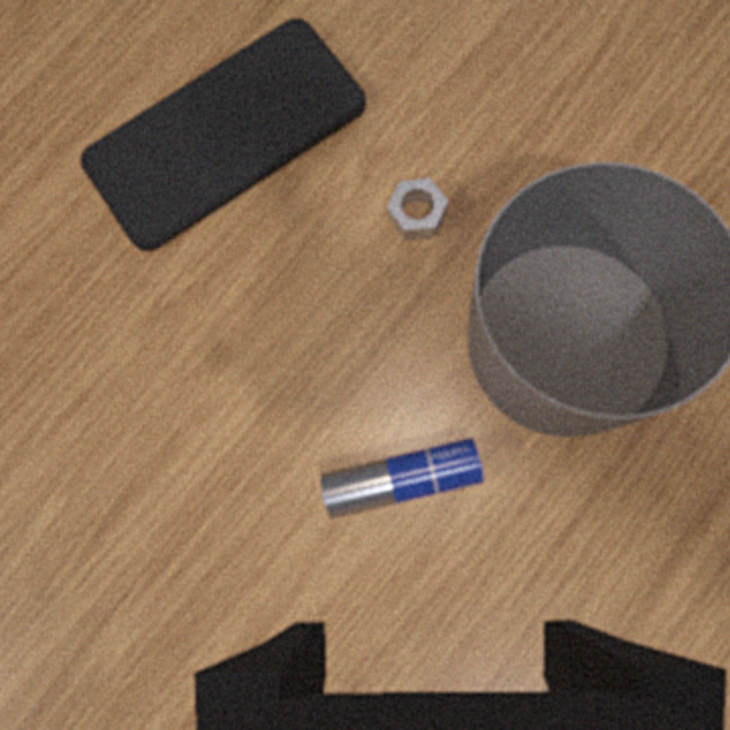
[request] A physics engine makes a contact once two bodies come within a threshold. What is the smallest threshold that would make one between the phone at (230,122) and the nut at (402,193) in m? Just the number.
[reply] 0.048
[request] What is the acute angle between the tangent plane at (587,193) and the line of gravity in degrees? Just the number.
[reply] 2
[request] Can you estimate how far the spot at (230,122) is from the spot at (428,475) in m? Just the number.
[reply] 0.207
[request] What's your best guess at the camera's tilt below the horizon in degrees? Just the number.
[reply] 76
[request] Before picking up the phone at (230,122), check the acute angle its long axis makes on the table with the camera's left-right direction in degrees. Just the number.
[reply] 35
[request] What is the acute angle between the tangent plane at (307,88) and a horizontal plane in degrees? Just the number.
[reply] 0
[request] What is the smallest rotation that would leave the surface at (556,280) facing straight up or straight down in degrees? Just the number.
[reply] 0
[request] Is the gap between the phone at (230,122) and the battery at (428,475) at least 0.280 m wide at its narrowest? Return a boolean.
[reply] False
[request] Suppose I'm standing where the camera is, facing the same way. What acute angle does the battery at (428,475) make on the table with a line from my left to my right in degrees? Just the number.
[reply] 13
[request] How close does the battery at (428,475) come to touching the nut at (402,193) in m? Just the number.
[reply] 0.102
